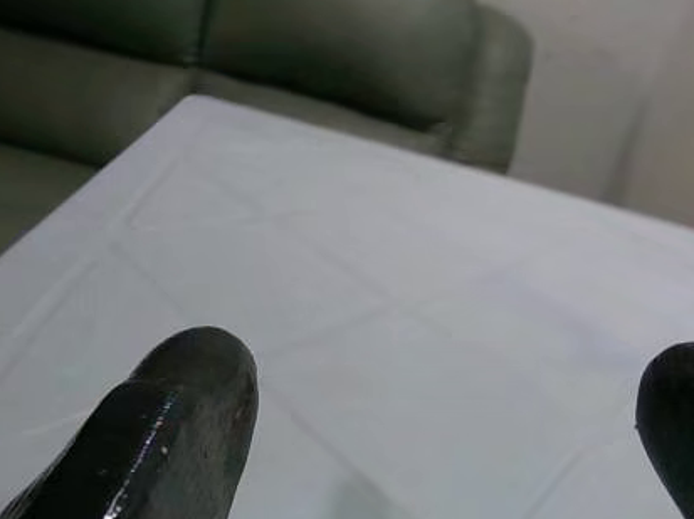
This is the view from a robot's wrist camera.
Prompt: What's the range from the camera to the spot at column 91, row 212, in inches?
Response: 13.6 in

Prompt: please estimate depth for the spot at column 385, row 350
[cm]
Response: 28.6 cm

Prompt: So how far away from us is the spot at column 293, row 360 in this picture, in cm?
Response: 25.9 cm

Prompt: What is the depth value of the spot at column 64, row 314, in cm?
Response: 24.8 cm

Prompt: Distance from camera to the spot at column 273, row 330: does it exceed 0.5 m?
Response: no

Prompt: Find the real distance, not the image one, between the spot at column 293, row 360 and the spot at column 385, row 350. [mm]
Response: 45 mm

